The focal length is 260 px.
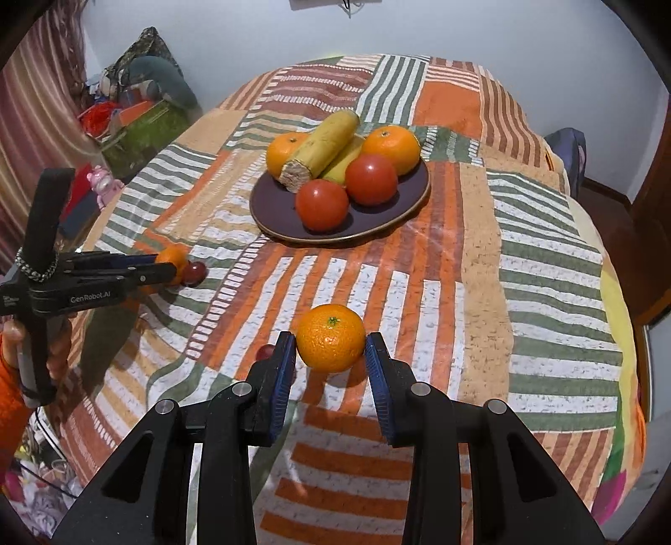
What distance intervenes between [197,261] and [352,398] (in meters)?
0.181

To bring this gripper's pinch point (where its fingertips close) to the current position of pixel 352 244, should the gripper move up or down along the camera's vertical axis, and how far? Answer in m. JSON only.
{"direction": "up", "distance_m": 0.064}

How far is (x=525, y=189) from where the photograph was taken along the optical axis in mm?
222

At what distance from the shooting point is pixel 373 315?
0.164 meters

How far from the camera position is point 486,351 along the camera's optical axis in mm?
131

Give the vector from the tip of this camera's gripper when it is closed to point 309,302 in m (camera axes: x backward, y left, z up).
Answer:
(-0.050, 0.014, 0.019)

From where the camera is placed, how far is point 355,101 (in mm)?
386

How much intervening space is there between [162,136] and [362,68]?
4.251ft

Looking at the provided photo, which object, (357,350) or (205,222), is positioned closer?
(357,350)

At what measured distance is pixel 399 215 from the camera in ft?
0.675

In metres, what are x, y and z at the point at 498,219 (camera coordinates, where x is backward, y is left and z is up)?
(-0.197, -0.156, 0.053)

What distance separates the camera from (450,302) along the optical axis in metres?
0.163

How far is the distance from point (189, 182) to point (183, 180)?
0.011m

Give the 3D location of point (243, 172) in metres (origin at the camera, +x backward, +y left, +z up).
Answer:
(-0.333, 0.119, 0.150)

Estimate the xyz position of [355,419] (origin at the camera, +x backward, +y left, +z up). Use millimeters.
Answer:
(-129, -16, -79)

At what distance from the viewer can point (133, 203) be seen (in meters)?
0.314

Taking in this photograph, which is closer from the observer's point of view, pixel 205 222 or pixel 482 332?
pixel 482 332

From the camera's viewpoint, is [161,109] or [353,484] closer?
[353,484]

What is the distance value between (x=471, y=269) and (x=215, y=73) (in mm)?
1592

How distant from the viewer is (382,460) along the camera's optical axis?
111mm

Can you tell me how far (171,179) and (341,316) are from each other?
38.7 cm

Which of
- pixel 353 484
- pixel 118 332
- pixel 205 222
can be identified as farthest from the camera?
pixel 205 222

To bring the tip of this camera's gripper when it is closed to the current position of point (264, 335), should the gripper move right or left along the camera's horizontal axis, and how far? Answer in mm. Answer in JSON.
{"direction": "left", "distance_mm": 46}

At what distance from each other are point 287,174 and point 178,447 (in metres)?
0.223

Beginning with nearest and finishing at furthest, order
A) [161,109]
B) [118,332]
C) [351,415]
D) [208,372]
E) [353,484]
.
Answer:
[353,484]
[351,415]
[208,372]
[118,332]
[161,109]

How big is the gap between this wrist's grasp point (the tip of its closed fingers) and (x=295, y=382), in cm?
4.2

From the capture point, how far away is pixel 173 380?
0.153 m
